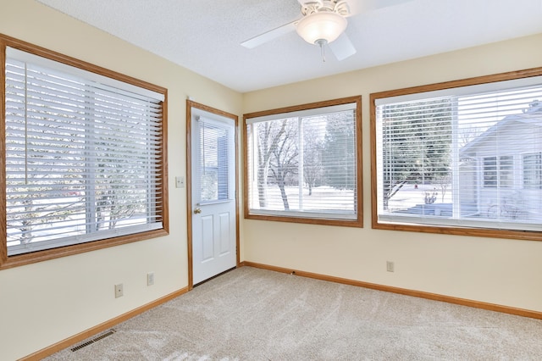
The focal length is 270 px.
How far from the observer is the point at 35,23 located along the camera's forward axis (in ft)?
6.42

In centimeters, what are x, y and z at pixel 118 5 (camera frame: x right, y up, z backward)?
(-111, 127, -200)

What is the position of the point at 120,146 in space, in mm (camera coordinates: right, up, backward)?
(-1370, 313, -2500)

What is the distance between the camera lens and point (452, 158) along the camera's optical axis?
279cm

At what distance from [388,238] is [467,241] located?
2.36 ft

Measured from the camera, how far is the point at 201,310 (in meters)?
2.66

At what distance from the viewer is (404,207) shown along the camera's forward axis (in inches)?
119

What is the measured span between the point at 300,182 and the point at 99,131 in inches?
91.4

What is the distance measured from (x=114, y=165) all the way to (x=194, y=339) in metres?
1.62

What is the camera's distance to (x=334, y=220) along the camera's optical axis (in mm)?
3361

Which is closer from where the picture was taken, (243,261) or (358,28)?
(358,28)

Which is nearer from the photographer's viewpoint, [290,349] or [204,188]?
[290,349]

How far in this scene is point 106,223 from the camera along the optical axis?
240cm

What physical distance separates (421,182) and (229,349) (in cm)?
245

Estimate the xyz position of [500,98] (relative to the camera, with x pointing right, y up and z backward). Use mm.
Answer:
(2180, 775, -2600)

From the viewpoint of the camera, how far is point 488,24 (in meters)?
2.28

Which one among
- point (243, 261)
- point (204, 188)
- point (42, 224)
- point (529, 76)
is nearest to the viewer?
point (42, 224)

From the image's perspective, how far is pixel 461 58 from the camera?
272cm

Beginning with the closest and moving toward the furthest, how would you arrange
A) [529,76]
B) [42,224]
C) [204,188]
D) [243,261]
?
[42,224] → [529,76] → [204,188] → [243,261]

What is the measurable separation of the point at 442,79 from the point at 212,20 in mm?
2313

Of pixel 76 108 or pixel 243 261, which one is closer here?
pixel 76 108

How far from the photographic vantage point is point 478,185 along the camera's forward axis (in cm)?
269

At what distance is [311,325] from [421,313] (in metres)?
1.06
